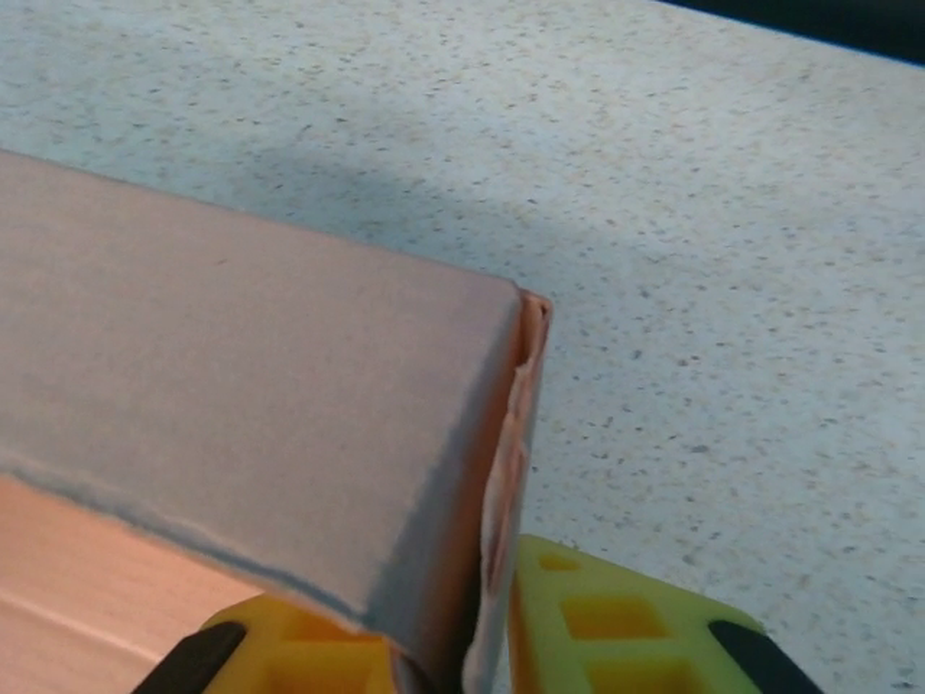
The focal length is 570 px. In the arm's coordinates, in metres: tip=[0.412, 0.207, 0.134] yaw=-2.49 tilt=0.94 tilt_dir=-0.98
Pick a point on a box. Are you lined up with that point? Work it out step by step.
Box: pixel (380, 405)
Where the gripper would land if it went straight down: (448, 606)
Error right in the image ≈ -0.015 m
Error up in the image ≈ 0.018 m
Image right, in the arm's axes = (cos(yaw), sin(yaw)) = (cos(-2.49), sin(-2.49)) = (-0.795, -0.606)
Image up, in the arm's axes = (-sin(yaw), cos(yaw)) = (0.606, -0.795)
Move = error right · image right + error up · image up = -0.015 · (-0.795, -0.606) + 0.018 · (0.606, -0.795) = (0.023, -0.005) m
New position = tip + move = (0.412, 0.207) + (0.023, -0.005) = (0.435, 0.202) m
Length of the move = √(0.023² + (-0.005)²) = 0.024 m
Lined up (within 0.02 m)? 0.024 ≥ 0.02, so no
